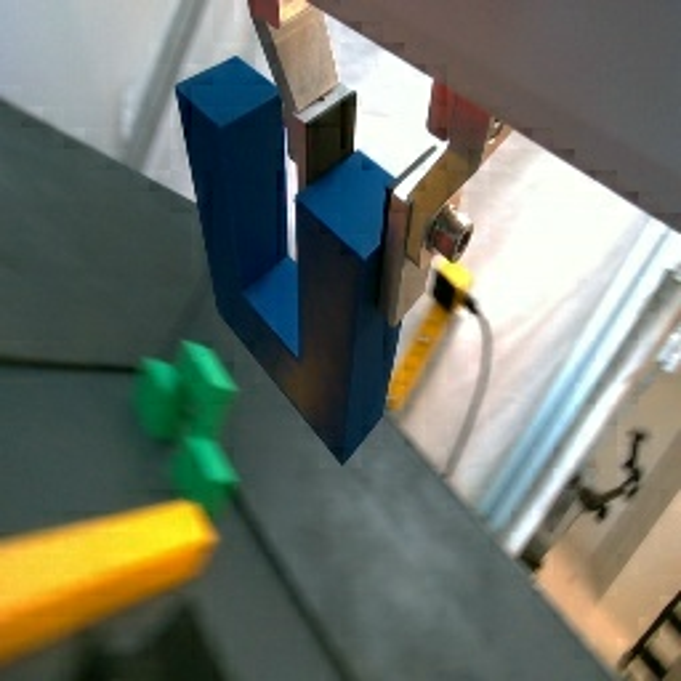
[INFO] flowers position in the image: No flowers visible.
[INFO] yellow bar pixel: <94, 583>
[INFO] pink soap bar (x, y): Not found.
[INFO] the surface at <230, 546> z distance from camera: 0.441 metres.
